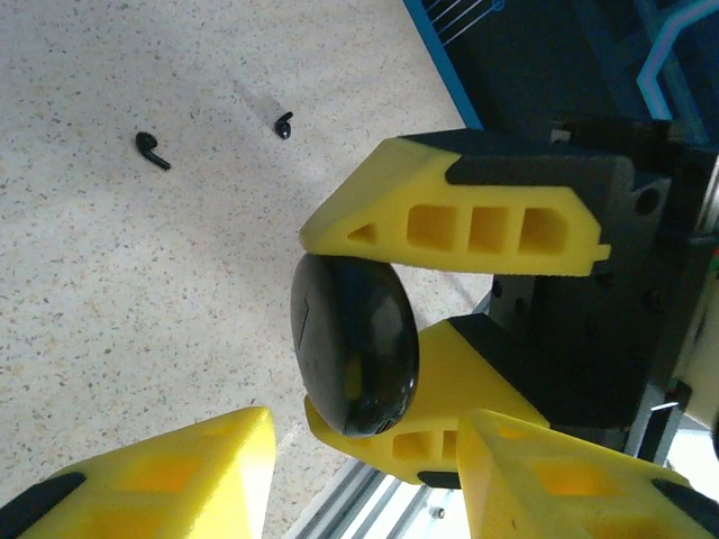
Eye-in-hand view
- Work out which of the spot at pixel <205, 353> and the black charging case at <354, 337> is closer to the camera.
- the black charging case at <354, 337>
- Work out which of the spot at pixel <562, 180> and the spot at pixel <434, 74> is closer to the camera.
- the spot at pixel <562, 180>
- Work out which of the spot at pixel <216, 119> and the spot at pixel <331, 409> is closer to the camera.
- the spot at pixel <331, 409>
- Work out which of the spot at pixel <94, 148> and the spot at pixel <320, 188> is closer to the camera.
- the spot at pixel <94, 148>
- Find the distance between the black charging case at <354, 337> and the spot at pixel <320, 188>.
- 35.9 centimetres
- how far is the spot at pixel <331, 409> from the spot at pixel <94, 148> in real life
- 30.1 centimetres
